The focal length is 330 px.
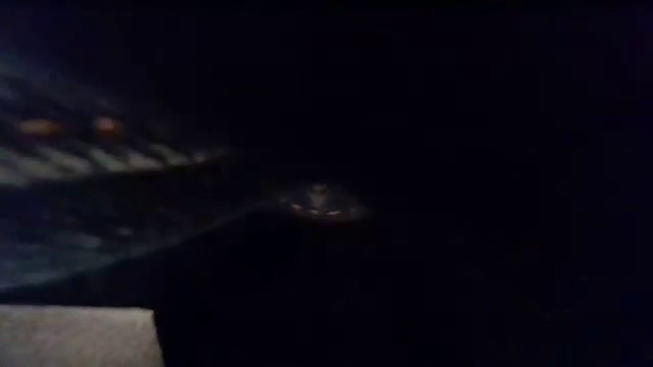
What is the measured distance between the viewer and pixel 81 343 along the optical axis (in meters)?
0.037

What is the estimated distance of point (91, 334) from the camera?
0.120 feet

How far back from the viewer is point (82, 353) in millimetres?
37

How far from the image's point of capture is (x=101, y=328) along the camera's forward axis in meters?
0.037

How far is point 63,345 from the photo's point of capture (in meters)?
0.037

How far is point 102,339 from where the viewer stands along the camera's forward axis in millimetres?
37
